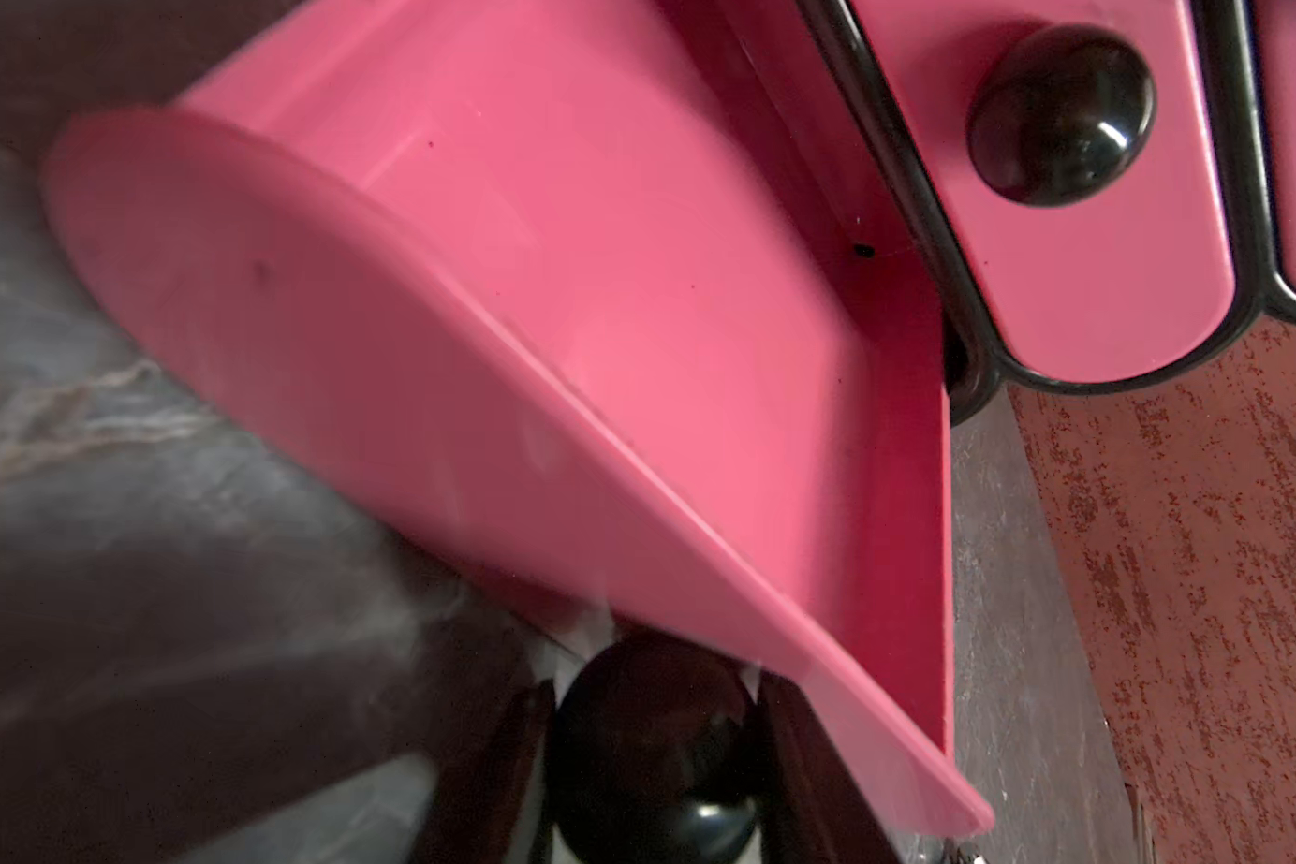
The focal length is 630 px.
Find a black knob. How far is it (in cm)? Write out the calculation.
Pixel: (1067, 99)
Endpoints: (1002, 58), (1119, 174)
Span in pixels = √((1119 - 1002)² + (174 - 58)²) = 165 px
Real span ≈ 2.9 cm
Depth = focal length × real span / span in pixels = 630 × 2.9 / 165 = 11.1 cm
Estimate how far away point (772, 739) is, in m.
0.081
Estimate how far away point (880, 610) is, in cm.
16.6
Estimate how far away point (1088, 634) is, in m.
0.642
